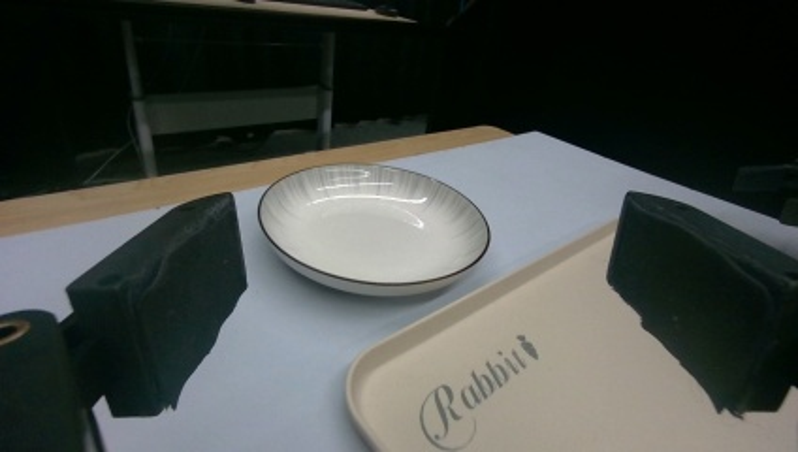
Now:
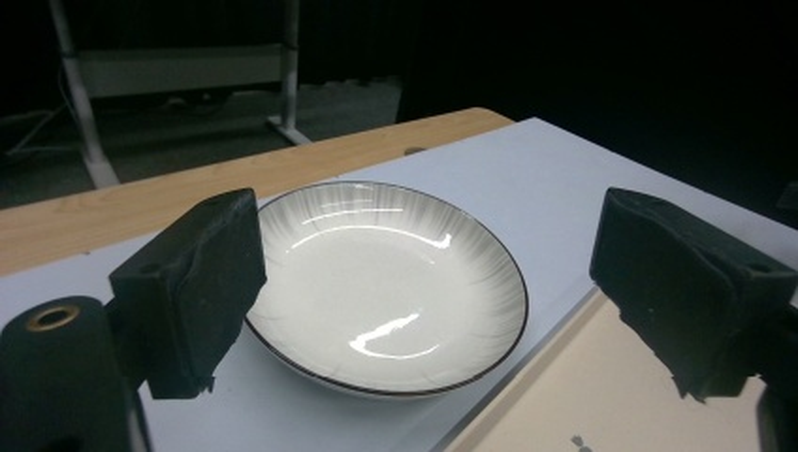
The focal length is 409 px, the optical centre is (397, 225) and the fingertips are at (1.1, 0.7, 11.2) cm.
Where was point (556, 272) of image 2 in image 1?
[531, 238]
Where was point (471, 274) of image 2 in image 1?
[451, 231]
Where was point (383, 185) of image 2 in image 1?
[383, 168]
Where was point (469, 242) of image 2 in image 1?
[451, 208]
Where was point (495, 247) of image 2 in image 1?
[471, 210]
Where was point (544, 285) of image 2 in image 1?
[518, 245]
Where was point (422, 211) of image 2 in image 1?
[415, 187]
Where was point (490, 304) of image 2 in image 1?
[463, 249]
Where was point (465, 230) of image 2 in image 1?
[449, 200]
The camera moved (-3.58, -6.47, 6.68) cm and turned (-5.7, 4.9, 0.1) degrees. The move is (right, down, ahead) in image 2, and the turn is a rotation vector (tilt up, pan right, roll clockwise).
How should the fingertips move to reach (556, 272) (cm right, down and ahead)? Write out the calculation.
Same point in image 1: (531, 238)
Lens distortion: small
Corrected for the turn = (531, 238) rotated by (5.7, -4.9, -0.1) degrees = (493, 197)
Parallax in y = 197 - 272 = -75 px
Pixels from centre = 197 - 225 = -28 px
Depth = (focal length * move down - pixels from centre * move ahead) / parallax = (409 * (-6.47) - (-28) * 6.68) / (-75) = (-2646.23 - (-187.04)) / (-75) = -2459.19 / (-75) = 32.8 cm
Right of the camera = (x - centre x) * depth / focal length = (556 - 397) * 32.8 / 409 = 12.8 cm
Down from the camera = (y - centre y) * depth / focal length = (272 - 225) * 32.8 / 409 = 3.8 cm
Offset = (right, down, depth) - fingertips = (12.8, 3.8, 32.8) - (1.1, 0.7, 11.2) = (11.7, 3.1, 21.6) cm
Between the fingers? no
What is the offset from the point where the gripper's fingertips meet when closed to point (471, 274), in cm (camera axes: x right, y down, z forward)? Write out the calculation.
Same point in image 1: (451, 231)
Lens distortion: small
Corrected for the turn = (451, 231) rotated by (5.7, -4.9, -0.1) degrees = (416, 190)
Parallax in y = 190 - 274 = -84 px
Pixels from centre = 190 - 225 = -35 px
Depth = (focal length * move down - pixels from centre * move ahead) / parallax = (409 * (-6.47) - (-35) * 6.68) / (-84) = (-2646.23 - (-233.8)) / (-84) = -2412.43 / (-84) = 28.7 cm
Right of the camera = (x - centre x) * depth / focal length = (471 - 397) * 28.7 / 409 = 5.2 cm
Down from the camera = (y - centre y) * depth / focal length = (274 - 225) * 28.7 / 409 = 3.4 cm
Offset = (right, down, depth) - fingertips = (5.2, 3.4, 28.7) - (1.1, 0.7, 11.2) = (4.1, 2.7, 17.5) cm
Between the fingers? no
